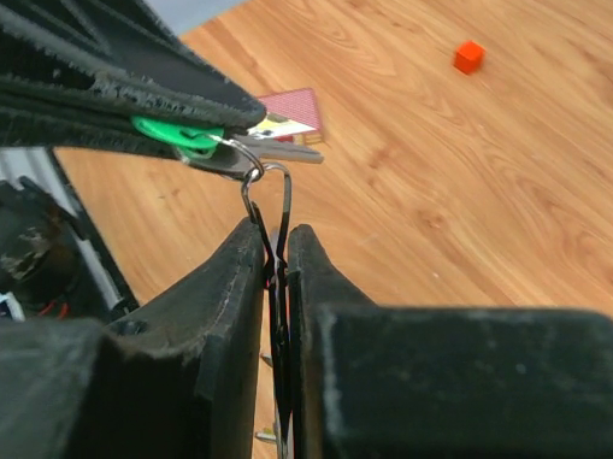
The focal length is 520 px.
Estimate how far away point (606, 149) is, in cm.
53.3
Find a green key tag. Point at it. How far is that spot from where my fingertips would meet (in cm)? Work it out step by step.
Where the fingertips would meet: at (276, 229), depth: about 14.9 cm
Green key tag: at (190, 139), depth: about 11.6 cm
Forward = object depth - fingertip depth = 11.6 - 14.9 = -3.3 cm
Right of the fingertips: about -1.8 cm
Down from the fingertips: about -2.4 cm
Distance = sqrt(forward^2 + right^2 + down^2) = sqrt((-3.3)^2 + (-1.8)^2 + (-2.4)^2) = 4.5 cm
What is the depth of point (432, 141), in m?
0.559
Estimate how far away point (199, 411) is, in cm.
5.3
